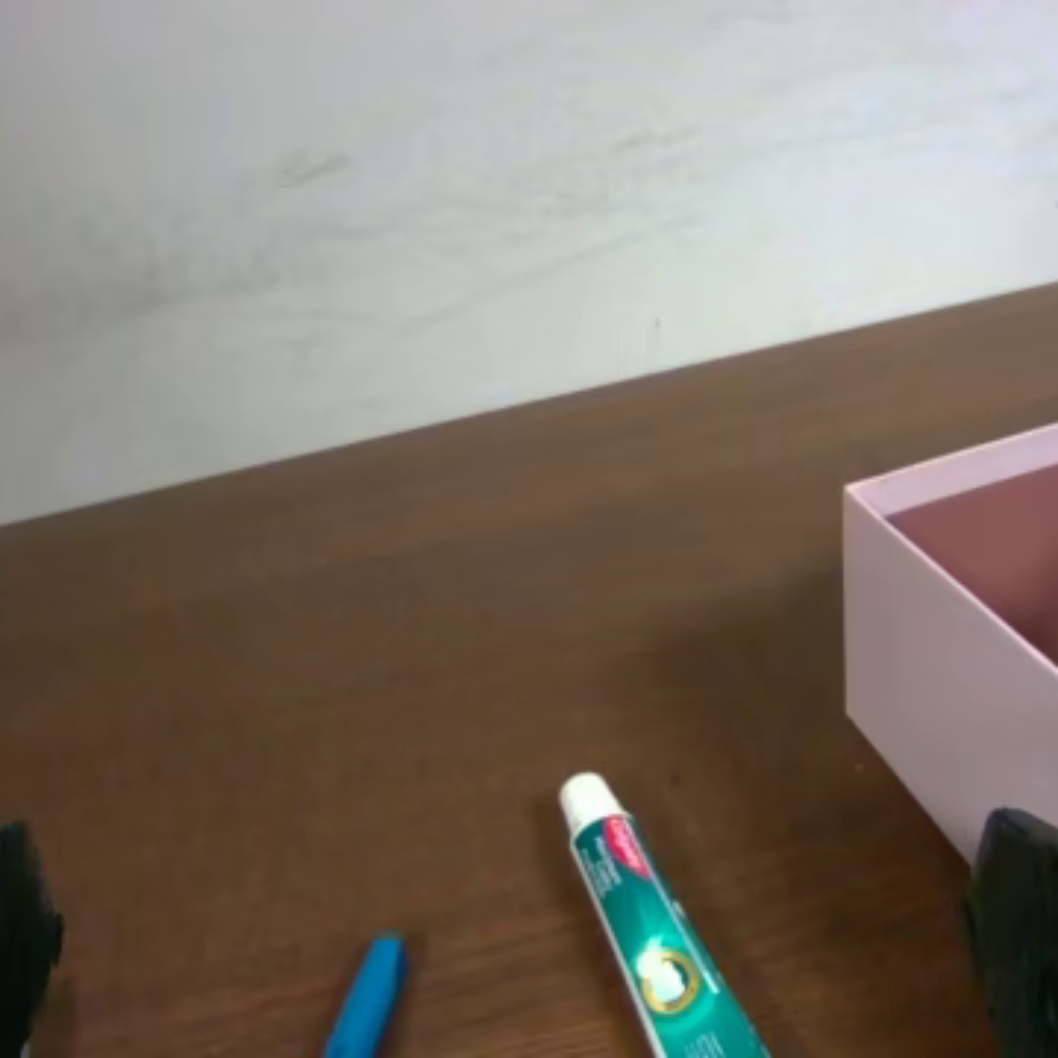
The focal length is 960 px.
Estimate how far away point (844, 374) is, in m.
0.568
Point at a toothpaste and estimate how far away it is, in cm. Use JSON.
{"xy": [686, 1009], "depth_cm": 23.5}
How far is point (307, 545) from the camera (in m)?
0.513
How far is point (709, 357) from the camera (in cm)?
61.7
